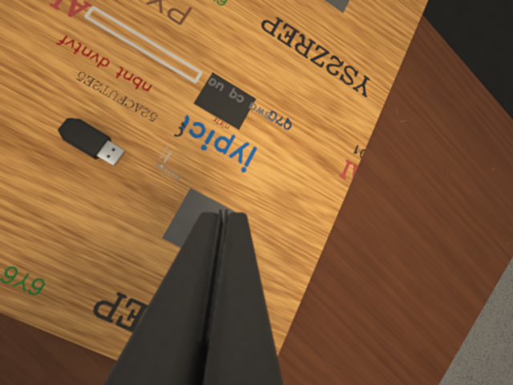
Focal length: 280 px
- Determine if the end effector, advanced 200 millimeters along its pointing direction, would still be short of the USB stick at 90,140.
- no
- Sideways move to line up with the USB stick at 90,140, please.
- The horizontal offset in the image from the tool tip to the USB stick at 90,140 is 9.3 centimeters left.
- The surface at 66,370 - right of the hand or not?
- no
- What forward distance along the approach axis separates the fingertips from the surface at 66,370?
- Moving straight along its axis, the tool tip reaches the level of the surface at 66,370 after 0.8 centimeters.
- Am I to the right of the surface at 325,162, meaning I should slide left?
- no
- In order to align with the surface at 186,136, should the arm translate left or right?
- Horizontally, the surface at 186,136 is offset from the gripper to the left.
